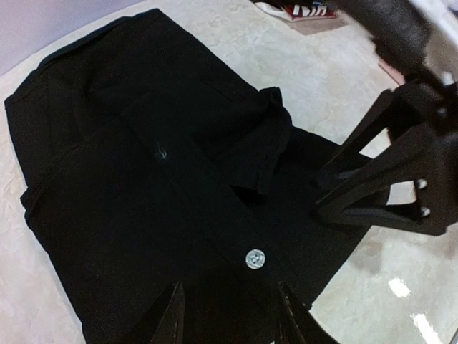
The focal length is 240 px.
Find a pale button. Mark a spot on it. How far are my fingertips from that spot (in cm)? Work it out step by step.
Where the fingertips would meet: pixel (228, 294), depth ≈ 9.3 cm
Pale button: pixel (255, 259), depth ≈ 13.3 cm
Ahead = object depth - fingertip depth = 13.3 - 9.3 = 4.0 cm
Right of the fingertips ≈ 1.5 cm
Down from the fingertips ≈ -0.1 cm
Total distance = √(ahead² + right² + down²) = √(4.0² + 1.5² + (-0.1)²) = 4.3 cm
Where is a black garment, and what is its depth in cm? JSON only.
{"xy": [143, 180], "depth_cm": 15.7}
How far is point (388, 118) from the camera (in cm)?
12.4
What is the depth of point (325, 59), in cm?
31.7
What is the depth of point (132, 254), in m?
0.140
